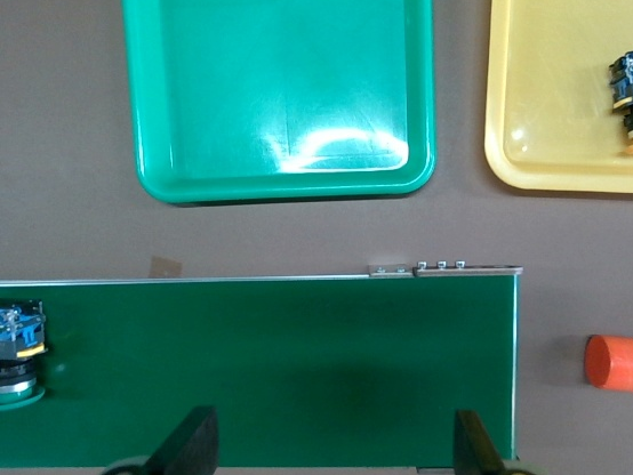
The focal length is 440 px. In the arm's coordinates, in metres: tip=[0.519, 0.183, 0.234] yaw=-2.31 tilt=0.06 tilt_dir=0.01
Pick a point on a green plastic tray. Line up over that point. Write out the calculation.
Green plastic tray: at (272, 93)
Going straight down, the gripper lands at: (362, 327)
Offset right in the image ~ -0.079 m
Offset up in the image ~ 0.195 m
Image right, in the arm's axes = (cos(yaw), sin(yaw)) = (cos(-2.31), sin(-2.31)) = (-0.674, -0.739)
Image up, in the arm's axes = (-sin(yaw), cos(yaw)) = (0.739, -0.674)
Move = offset right * image right + offset up * image up = -0.079 * (-0.674, -0.739) + 0.195 * (0.739, -0.674) = (0.197, -0.073) m
Goal = tip + move = (0.519, 0.183) + (0.197, -0.073) = (0.716, 0.110) m
Length of the move = sqrt(0.197**2 + (-0.073)**2) = 0.210 m
Already lined up (within 0.02 m)? 0.210 >= 0.02, so no
